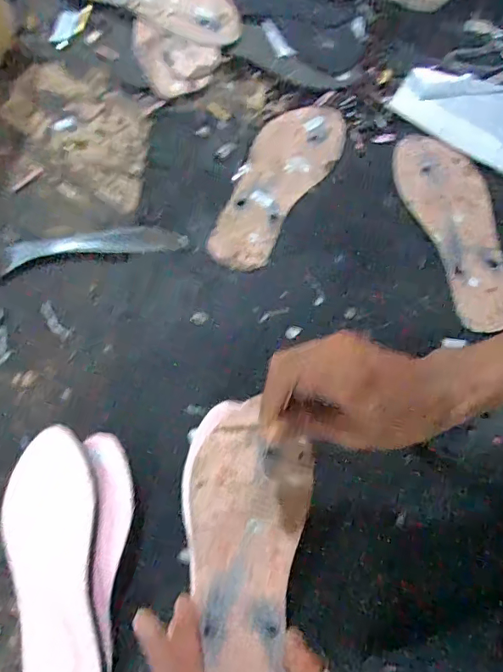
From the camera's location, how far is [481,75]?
0.61 m

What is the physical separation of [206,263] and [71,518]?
11.27 inches

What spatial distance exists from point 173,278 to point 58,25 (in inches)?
14.98

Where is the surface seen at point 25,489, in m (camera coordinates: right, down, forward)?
(-0.209, 0.142, 0.449)

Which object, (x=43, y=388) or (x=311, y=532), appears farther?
(x=43, y=388)

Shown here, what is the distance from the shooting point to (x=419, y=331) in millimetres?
529

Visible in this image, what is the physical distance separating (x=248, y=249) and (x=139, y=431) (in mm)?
227

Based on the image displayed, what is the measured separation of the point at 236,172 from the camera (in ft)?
1.83

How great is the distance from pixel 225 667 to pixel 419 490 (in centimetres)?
18.1

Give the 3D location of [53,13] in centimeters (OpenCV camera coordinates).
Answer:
(-25.2, -41.0, 62.3)

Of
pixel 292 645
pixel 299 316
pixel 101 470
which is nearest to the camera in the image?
pixel 292 645

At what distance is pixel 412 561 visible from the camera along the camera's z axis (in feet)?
1.12

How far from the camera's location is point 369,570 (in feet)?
1.13

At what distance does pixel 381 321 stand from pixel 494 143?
0.27m

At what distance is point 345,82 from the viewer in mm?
605

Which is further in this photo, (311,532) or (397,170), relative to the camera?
(397,170)

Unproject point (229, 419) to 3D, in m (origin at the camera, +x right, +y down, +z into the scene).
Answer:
(-0.018, 0.067, 0.389)

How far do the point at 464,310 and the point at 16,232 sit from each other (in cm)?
50.4

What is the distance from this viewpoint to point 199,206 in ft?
1.78

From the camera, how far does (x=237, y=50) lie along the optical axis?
0.61 meters

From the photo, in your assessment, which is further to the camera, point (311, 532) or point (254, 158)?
point (254, 158)

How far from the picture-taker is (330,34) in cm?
62.8

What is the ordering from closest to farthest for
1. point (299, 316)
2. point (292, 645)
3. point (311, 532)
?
1. point (292, 645)
2. point (311, 532)
3. point (299, 316)
